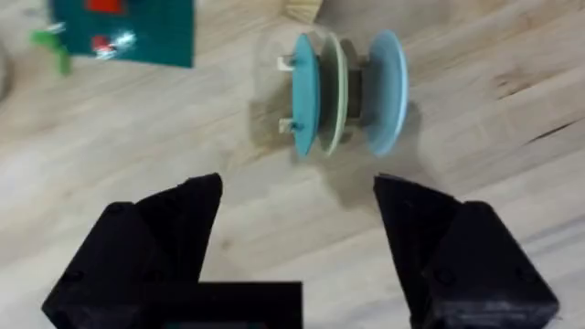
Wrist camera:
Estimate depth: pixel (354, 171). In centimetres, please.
40.0 cm.

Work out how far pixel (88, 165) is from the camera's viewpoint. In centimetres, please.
41.6 cm.

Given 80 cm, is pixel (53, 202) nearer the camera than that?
Yes.

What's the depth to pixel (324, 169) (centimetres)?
40.1 cm.

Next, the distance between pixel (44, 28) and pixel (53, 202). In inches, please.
8.3 in.

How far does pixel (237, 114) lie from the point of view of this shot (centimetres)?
39.2 cm.

